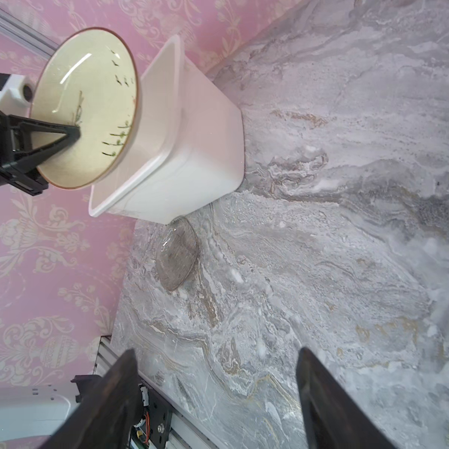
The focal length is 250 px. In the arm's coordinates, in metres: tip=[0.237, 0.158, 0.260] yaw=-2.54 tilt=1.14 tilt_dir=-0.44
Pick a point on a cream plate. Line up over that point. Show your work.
Cream plate: pixel (87, 109)
Spot straight below the gripper: (397, 349)
Gap right in the picture ≈ -0.204 m
Gap up in the picture ≈ 0.261 m
Picture right, in the arm's axes = (cos(yaw), sin(yaw)) = (cos(-2.54), sin(-2.54)) = (-0.824, -0.566)
Picture up, in the arm's axes = (-sin(yaw), cos(yaw)) = (0.566, -0.824)
Move = gap right × picture right + gap up × picture up = -0.204 × (-0.824, -0.566) + 0.261 × (0.566, -0.824) = (0.316, -0.100) m
Goal = tip + move = (0.237, 0.158) + (0.316, -0.100) = (0.553, 0.058) m
Distance to move = √(0.316² + (-0.100)²) = 0.331 m
Lined up before the move (within 0.02 m)? 0.331 ≥ 0.02, so no
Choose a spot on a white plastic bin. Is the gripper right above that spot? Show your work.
White plastic bin: pixel (192, 156)
Spot straight below the gripper: (397, 349)
Gap right in the picture ≈ -0.171 m
Gap up in the picture ≈ 0.251 m
Picture right, in the arm's axes = (cos(yaw), sin(yaw)) = (cos(-2.54), sin(-2.54)) = (-0.824, -0.566)
Picture up, in the arm's axes = (-sin(yaw), cos(yaw)) = (0.566, -0.824)
Move = gap right × picture right + gap up × picture up = -0.171 × (-0.824, -0.566) + 0.251 × (0.566, -0.824) = (0.283, -0.110) m
Goal = tip + move = (0.237, 0.158) + (0.283, -0.110) = (0.520, 0.048) m
Distance to move = √(0.283² + (-0.110)²) = 0.304 m
Lined up (within 0.02 m)? 0.304 ≥ 0.02, so no
